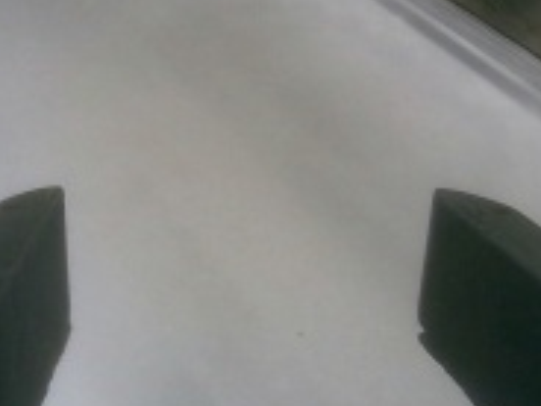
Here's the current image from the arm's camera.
> How far into the scene is the spot at <1, 278>, counting from the camera, in m? Tell me briefly.
About 0.071m from the camera.
> Looking at this photo, would you say the spot at <248, 163> is nearer to the camera than the spot at <42, 348>? Yes or no?
No
> Tell me the distance between the camera and the spot at <174, 154>. Use m. Answer in a sentence.
I'd estimate 0.216m.
> How far away from the viewer does the spot at <498, 175> sit, in m? Answer in a sentence.
The depth is 0.226m.
> What's the z-distance of the spot at <330, 116> from the camera, in m? Tell me briefly.
0.234m.
> The spot at <95, 30> — depth, in m? Tell me briefly.
Close to 0.250m.
> distance the spot at <248, 163> and the spot at <498, 175>
Use m. Tell me briefly.
About 0.084m, straight-line.
